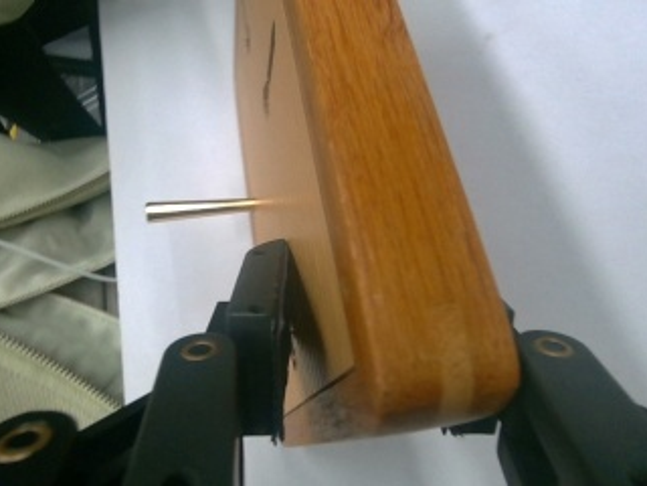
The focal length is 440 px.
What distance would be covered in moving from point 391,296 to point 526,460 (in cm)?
3.1

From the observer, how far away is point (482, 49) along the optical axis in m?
0.189

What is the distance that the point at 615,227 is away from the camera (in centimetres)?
15.1

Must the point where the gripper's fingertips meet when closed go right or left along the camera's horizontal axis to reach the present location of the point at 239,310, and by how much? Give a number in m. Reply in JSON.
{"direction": "left", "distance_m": 0.020}

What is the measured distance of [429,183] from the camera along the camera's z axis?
0.231 ft

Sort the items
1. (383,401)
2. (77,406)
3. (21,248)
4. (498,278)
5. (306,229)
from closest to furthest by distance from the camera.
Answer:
(383,401) → (306,229) → (498,278) → (77,406) → (21,248)

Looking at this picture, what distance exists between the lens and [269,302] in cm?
7.6

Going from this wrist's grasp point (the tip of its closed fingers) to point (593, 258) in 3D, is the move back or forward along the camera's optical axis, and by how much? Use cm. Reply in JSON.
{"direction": "forward", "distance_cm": 3.7}

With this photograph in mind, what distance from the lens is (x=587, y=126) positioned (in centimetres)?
16.4

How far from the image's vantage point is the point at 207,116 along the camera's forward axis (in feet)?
0.766

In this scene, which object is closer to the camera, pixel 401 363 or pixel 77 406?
pixel 401 363

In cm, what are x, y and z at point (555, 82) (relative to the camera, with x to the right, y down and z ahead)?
(9.1, -6.3, 17.4)

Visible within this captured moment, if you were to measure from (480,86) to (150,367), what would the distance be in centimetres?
18.9

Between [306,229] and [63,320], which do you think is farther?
[63,320]

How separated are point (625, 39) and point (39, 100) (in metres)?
0.467

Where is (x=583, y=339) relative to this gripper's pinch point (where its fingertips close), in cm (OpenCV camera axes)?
(7.8, 2.5, 3.1)

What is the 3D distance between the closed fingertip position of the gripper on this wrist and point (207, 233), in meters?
0.115

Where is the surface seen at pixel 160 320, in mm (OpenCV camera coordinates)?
(-76, 36, 203)

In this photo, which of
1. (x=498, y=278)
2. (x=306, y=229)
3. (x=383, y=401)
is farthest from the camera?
(x=498, y=278)

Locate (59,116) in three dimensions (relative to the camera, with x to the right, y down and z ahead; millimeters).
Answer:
(-272, -130, 443)

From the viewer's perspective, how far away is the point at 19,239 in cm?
23.5

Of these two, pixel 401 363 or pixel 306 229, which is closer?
pixel 401 363

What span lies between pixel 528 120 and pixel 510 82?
0.065ft

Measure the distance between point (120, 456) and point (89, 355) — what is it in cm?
19.6

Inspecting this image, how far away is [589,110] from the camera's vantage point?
16.6 centimetres

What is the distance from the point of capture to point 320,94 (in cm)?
7.4

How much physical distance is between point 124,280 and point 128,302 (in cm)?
1.3
